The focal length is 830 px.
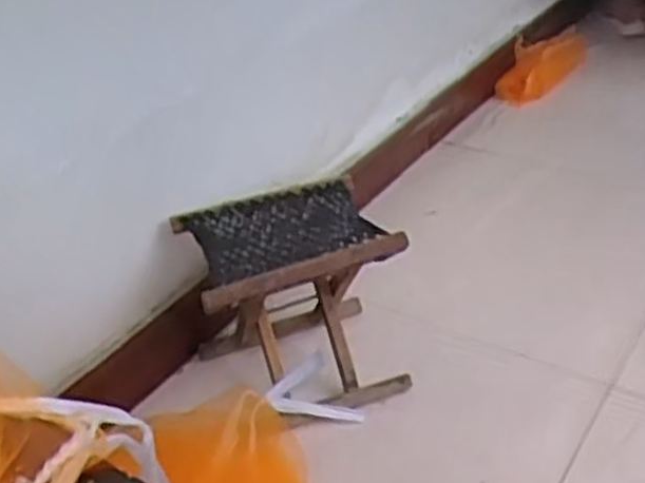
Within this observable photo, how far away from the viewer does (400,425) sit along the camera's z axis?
123.0cm

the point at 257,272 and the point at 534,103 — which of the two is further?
the point at 534,103

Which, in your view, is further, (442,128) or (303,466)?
(442,128)

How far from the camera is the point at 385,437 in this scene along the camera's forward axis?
3.927 feet

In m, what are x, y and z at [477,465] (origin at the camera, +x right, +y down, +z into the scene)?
(0.207, 0.299, 1.099)

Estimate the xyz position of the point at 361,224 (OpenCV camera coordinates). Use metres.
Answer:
(0.056, -0.025, 1.183)

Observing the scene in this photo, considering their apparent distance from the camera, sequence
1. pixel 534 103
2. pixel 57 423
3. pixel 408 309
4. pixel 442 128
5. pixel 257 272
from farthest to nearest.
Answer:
1. pixel 534 103
2. pixel 442 128
3. pixel 408 309
4. pixel 257 272
5. pixel 57 423

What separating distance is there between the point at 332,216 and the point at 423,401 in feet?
1.020

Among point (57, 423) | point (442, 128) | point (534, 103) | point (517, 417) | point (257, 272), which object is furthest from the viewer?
point (534, 103)

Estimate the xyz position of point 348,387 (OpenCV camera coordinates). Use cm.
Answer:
(4.0, 22.1, 125.2)

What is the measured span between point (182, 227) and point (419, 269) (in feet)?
1.776

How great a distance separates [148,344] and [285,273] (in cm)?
37.3

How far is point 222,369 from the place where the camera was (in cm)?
132.7

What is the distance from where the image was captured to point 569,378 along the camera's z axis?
1267 millimetres

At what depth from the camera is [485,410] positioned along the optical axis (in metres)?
1.251

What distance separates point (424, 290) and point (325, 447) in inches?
19.72

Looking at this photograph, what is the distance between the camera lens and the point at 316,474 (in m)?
1.129

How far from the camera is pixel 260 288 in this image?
107.3 cm

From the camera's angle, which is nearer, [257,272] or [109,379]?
[257,272]

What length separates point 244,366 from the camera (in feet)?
4.305

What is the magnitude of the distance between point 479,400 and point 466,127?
1.020m

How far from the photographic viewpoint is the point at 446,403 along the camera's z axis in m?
1.266

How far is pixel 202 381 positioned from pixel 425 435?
359 mm
